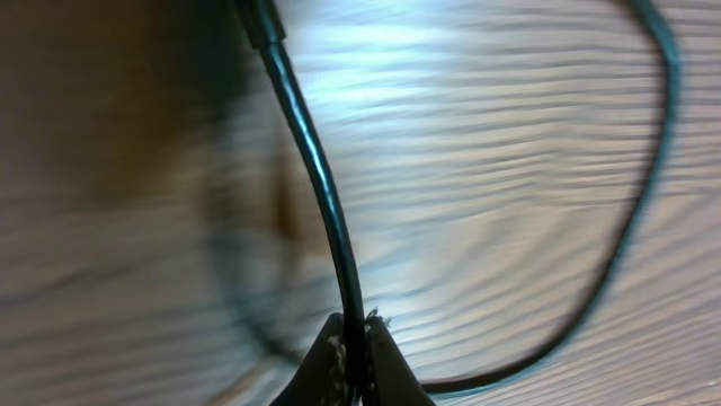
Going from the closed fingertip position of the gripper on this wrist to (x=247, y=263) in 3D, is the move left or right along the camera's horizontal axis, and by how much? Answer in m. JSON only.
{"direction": "left", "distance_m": 0.032}

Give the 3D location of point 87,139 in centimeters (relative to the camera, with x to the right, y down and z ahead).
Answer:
(-6.3, -1.5, 8.3)

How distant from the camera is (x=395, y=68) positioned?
3.74 inches

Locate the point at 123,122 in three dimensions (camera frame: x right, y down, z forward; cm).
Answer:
(-5.5, -1.9, 8.4)

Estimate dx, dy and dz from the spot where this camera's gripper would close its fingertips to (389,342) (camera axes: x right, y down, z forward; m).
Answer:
(0.007, -0.005, -0.019)

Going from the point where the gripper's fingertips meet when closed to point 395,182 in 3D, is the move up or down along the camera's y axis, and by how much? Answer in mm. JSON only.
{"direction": "up", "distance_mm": 40}

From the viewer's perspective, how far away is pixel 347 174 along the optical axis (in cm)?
10.3

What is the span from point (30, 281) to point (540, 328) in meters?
0.172

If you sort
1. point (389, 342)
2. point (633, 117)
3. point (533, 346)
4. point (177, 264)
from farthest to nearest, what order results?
point (533, 346), point (633, 117), point (177, 264), point (389, 342)

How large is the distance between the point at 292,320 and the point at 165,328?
0.121 feet

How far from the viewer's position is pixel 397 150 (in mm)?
104

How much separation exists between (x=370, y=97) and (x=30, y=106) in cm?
7.6

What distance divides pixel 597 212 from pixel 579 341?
0.065 m

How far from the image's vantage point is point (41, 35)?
74mm

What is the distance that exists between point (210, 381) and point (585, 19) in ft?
0.521

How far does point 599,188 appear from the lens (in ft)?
0.426

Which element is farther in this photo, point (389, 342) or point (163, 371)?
point (163, 371)

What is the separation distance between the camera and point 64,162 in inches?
3.30

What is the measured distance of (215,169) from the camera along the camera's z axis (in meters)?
0.093

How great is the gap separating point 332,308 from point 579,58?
0.354ft

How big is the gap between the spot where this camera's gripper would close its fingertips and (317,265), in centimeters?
2.6

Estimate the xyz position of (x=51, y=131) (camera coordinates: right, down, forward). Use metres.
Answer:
(-0.069, -0.016, 0.081)

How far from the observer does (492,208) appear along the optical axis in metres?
0.121

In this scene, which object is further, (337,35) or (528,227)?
(528,227)

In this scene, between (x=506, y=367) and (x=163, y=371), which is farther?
(x=506, y=367)

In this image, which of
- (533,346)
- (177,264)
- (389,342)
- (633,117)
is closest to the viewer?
(389,342)

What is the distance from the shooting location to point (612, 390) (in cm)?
18.5
